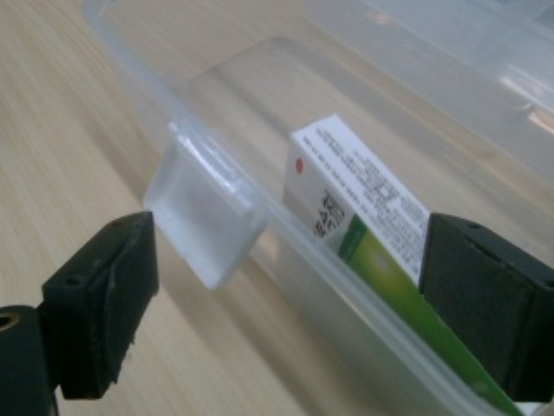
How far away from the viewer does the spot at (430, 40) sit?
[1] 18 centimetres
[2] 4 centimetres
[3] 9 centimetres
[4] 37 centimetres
[4]
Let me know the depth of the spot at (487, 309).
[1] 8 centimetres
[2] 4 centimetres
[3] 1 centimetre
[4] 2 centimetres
[1]
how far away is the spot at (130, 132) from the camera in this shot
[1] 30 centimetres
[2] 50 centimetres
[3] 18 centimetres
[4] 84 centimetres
[1]
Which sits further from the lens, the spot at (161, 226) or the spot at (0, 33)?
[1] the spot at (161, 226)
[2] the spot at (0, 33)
[2]
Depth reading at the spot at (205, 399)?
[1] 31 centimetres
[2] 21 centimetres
[2]
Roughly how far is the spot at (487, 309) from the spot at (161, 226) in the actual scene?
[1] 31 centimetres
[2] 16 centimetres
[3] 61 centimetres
[2]
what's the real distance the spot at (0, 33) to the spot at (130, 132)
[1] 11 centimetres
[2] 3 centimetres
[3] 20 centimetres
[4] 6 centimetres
[3]
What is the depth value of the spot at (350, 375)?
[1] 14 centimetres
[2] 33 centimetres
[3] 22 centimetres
[3]
